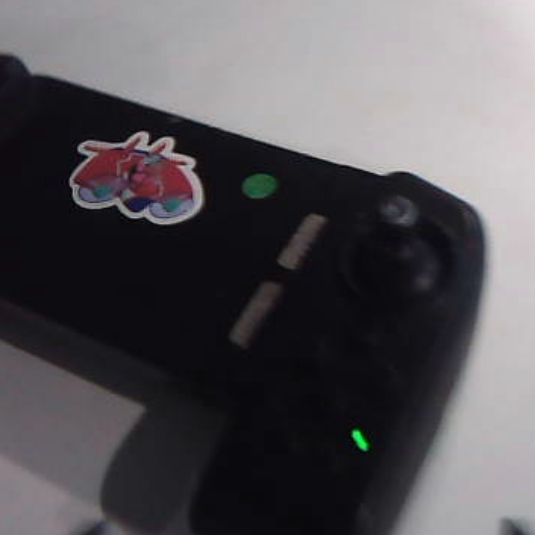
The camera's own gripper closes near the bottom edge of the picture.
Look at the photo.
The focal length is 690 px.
Within 1.6 inches, is the end effector aimed at the reddish sticker?
Answer:
nope
Is the green light at [258, 185] on the gripper's line, within 1.8 inches?
Answer:
yep
How far forward must the end effector still travel before its fingertips draw even with the reddish sticker? No need to be exact.
Answer:
5 inches
How far to go forward till I'm level with the green light at [258, 185]? No need to be exact.
Answer:
5 inches
